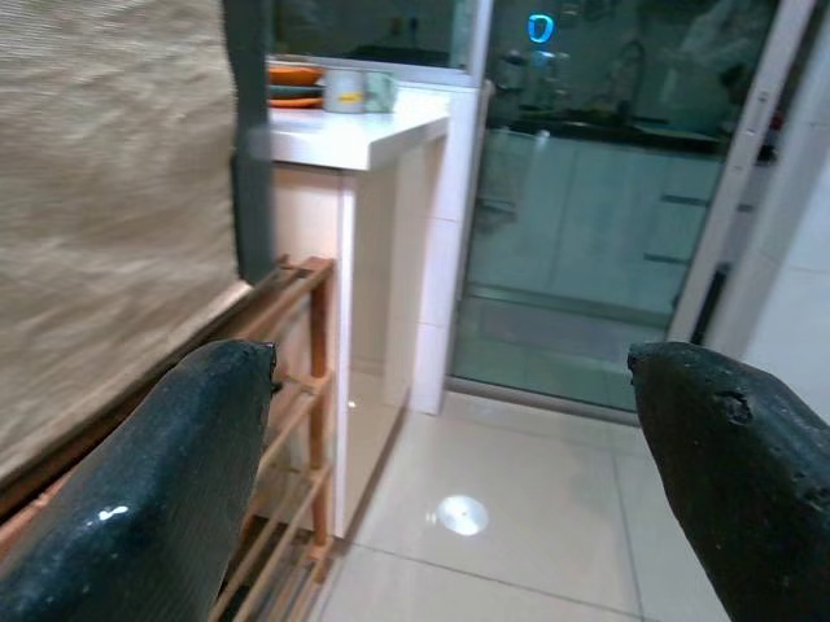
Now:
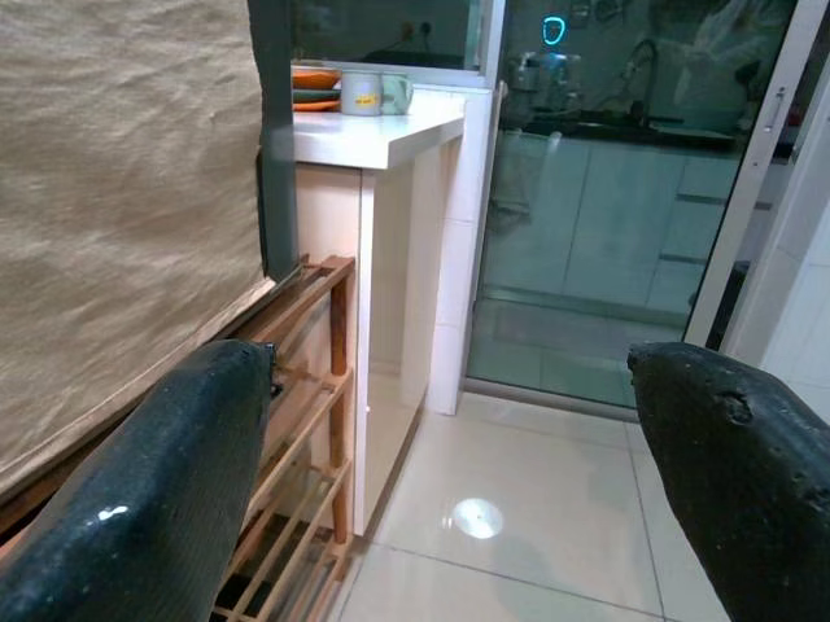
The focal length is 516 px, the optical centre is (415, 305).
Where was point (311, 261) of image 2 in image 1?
[291, 262]
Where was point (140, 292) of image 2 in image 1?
[104, 299]
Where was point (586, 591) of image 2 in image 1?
[566, 591]
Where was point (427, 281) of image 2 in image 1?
[411, 281]
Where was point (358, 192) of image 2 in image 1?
[338, 192]
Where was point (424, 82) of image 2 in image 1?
[409, 80]
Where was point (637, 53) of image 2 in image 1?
[625, 53]
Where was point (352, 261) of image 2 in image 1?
[332, 262]
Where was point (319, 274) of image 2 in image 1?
[298, 275]
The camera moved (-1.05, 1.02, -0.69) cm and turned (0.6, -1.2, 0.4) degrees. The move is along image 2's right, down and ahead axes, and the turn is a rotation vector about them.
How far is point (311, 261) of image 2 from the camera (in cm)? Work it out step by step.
Match in image 1: (291, 262)
Lens distortion: small
With the camera's turn undone = (291, 262) rotated by (-0.6, 1.2, -0.4) degrees = (302, 268)
Disparity in x = 302 − 311 = -9 px, too small to triangulate
Estimated depth ≈ 73.5 cm
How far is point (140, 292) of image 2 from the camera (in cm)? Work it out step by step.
Match in image 1: (104, 299)
Lens distortion: small
With the camera's turn undone = (104, 299) rotated by (-0.6, 1.2, -0.4) degrees = (119, 307)
Disparity in x = 119 − 140 = -21 px
Pixels from centre = 119 − 415 = -296 px
Depth = (focal length × move right − pixels from centre × move ahead) / disparity = (516 × (-1.05) − (-296) × (-0.69)) / (-21) = (-541.8 − 204.24) / (-21) = -746.04 / (-21) = 35.5 cm
